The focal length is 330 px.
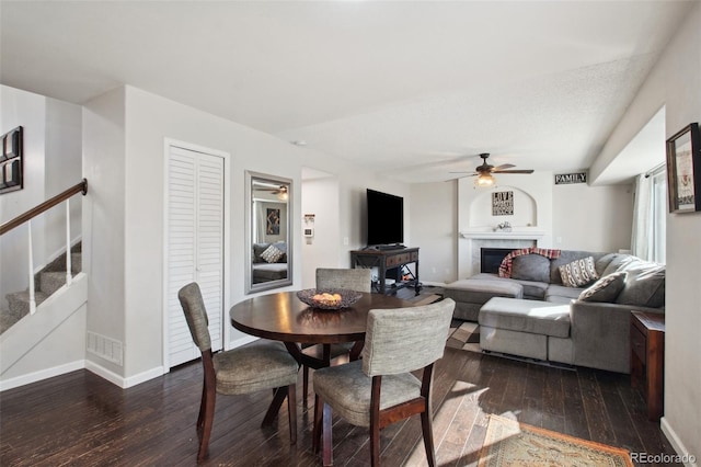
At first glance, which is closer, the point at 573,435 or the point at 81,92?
the point at 573,435

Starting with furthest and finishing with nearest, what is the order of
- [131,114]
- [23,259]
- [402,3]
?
[23,259]
[131,114]
[402,3]

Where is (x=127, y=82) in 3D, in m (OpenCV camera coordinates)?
(-1.76, -1.19, 2.58)

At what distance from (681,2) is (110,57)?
336 centimetres

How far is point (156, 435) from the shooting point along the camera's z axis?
2.01 metres

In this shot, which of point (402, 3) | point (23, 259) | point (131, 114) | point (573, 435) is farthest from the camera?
point (23, 259)

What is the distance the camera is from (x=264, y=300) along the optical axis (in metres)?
2.36

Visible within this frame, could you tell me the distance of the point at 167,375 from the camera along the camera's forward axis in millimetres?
2852

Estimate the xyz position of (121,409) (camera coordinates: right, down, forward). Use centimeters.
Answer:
(-162, 124, 230)

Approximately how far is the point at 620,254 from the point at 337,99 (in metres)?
4.82

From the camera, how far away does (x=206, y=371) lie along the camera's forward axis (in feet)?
5.97

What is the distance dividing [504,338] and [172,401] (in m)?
2.97

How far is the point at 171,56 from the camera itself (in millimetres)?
2205

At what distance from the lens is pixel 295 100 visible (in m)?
2.91

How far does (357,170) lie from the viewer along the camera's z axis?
5633 millimetres

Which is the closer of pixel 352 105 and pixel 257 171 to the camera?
pixel 352 105

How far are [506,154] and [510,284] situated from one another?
1941 mm

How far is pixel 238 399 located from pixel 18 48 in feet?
9.23

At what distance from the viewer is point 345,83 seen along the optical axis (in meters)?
2.60

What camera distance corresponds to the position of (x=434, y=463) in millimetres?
1662

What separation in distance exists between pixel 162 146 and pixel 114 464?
7.59 ft

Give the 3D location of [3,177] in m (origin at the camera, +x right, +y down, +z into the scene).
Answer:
(-4.18, -0.68, 3.93)

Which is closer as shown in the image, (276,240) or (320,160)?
(276,240)
